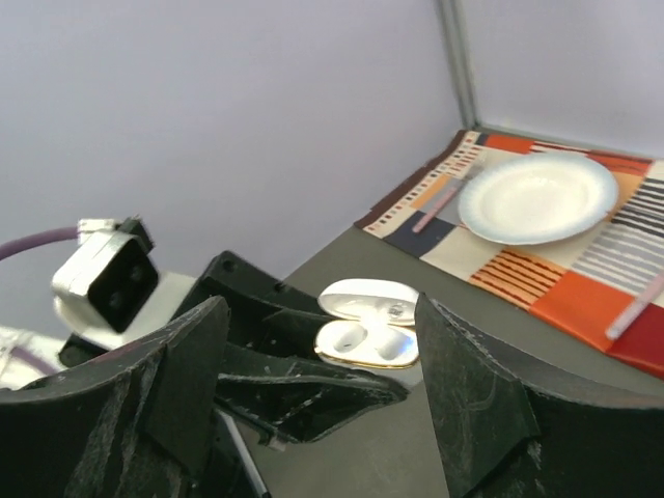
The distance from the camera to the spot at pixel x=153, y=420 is 8.5 cm.
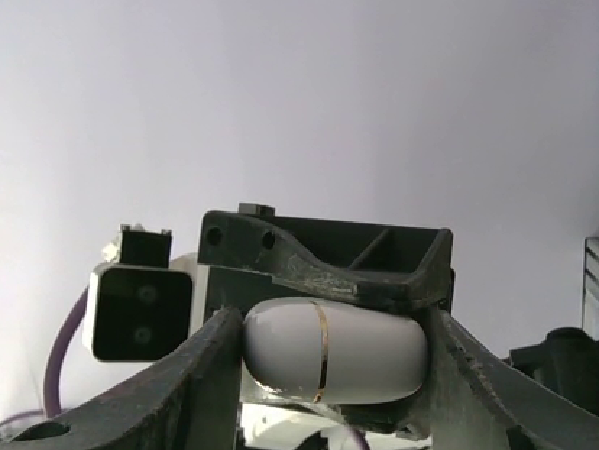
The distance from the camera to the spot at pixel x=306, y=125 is 73.0 cm.
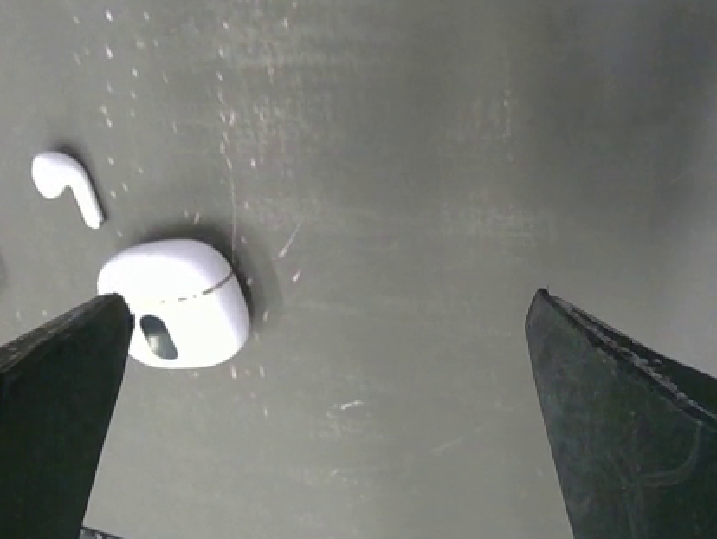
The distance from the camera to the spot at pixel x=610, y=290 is 18.5 cm.
